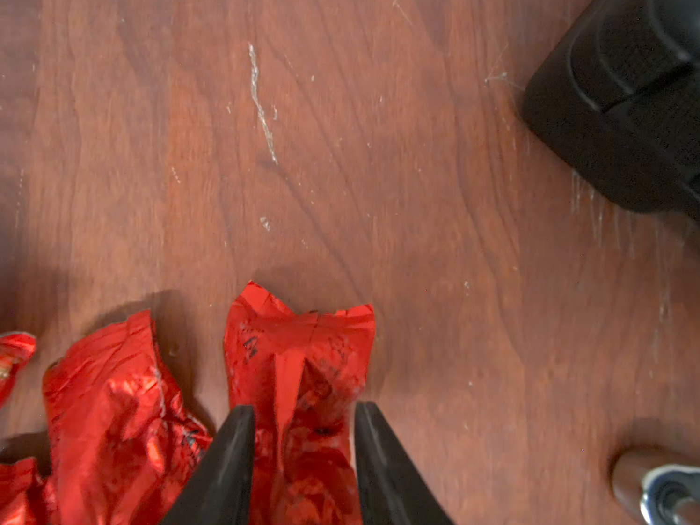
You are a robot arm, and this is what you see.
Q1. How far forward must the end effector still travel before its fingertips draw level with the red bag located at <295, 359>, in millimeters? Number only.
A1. 5

